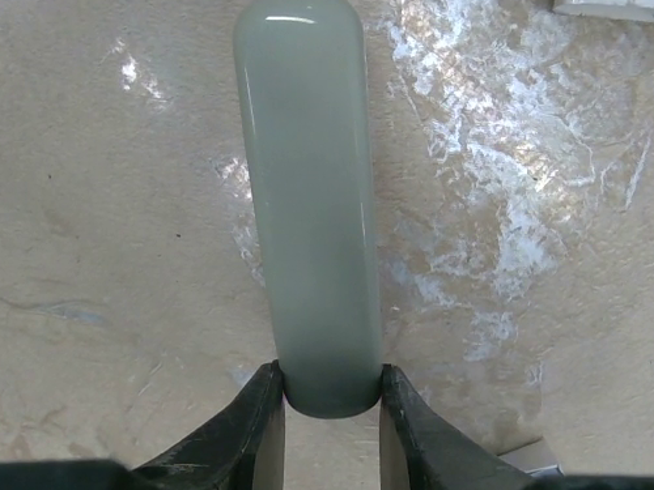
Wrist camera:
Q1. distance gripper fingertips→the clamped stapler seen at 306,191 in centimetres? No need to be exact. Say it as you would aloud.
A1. six centimetres

